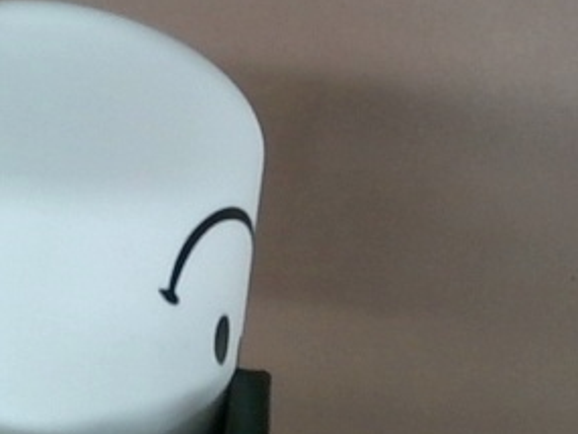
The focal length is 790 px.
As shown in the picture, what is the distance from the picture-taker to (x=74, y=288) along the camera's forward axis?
0.12 m

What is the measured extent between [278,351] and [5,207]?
35.9 cm

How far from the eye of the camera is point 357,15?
427mm

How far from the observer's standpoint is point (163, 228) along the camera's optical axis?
0.13 m

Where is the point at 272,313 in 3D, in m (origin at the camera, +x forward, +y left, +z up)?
(0.462, 0.010, -0.055)

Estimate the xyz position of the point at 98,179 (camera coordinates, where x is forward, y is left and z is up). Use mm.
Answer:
(128, 31, 6)

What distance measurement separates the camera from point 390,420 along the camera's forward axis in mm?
491

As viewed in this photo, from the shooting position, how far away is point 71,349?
11.9 centimetres

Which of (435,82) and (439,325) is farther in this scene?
(439,325)

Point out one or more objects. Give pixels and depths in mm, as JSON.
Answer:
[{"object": "cup", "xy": [15, 240], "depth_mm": 120}]

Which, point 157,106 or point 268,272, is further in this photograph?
point 268,272

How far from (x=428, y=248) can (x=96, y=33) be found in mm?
354

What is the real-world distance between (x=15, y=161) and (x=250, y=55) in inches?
12.22

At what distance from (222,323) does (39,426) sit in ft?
0.13

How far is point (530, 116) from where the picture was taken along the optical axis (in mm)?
458

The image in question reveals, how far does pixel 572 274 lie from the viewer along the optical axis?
1.598 ft

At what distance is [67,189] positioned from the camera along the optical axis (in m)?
0.12
